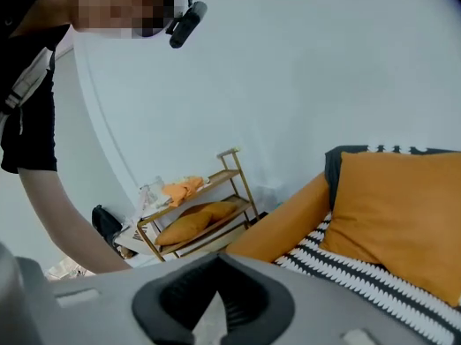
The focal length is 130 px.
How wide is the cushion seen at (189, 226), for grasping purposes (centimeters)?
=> 11.9
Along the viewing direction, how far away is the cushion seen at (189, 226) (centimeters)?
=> 67.3
